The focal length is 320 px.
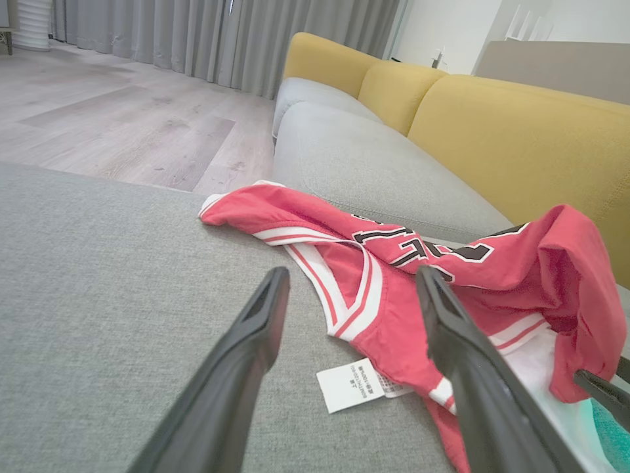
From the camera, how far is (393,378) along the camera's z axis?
0.19 metres

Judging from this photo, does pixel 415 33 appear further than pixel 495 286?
Yes

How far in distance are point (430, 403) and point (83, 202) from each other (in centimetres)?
33.3

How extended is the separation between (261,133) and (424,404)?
6.901ft

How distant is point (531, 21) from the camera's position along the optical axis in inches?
59.46

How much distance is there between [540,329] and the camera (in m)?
0.23

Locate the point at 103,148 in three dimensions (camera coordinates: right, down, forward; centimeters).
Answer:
(-80.5, -33.4, 131.3)

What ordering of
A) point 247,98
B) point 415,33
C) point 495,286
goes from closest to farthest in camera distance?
point 495,286 → point 415,33 → point 247,98

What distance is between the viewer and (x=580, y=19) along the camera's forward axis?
1337 millimetres

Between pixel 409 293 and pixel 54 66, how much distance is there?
9.442ft

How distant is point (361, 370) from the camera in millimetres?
194

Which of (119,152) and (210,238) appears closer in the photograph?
(210,238)

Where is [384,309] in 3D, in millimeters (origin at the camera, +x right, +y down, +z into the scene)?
(51, 54, 229)

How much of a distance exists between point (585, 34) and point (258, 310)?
1.95m

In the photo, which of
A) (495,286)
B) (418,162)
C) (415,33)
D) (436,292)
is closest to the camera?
(436,292)

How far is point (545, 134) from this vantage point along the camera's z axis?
0.76m

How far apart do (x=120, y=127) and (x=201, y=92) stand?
132.0cm

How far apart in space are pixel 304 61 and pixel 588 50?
1952 millimetres

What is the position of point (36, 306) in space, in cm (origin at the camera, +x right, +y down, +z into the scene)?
(-15.6, 3.9, 18.9)

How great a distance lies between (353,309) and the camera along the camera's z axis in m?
0.23

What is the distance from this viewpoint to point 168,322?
19.8 cm

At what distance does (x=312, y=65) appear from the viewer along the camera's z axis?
8.287ft

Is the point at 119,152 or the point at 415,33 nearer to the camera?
the point at 119,152
